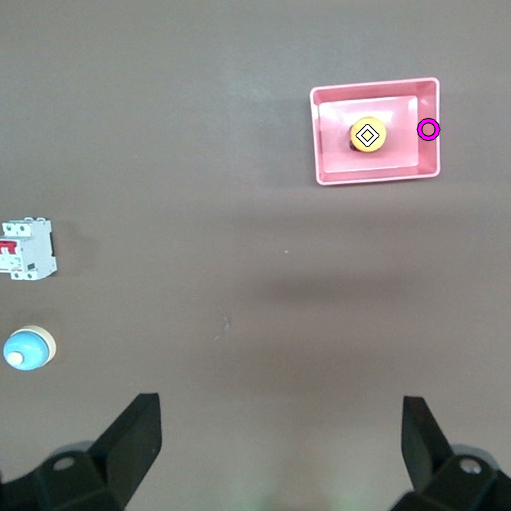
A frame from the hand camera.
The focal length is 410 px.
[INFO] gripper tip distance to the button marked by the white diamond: 35.7 cm
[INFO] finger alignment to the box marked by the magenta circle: 15.3 cm to the right / 17.4 cm up
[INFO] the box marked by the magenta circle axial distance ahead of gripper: 35.1 cm
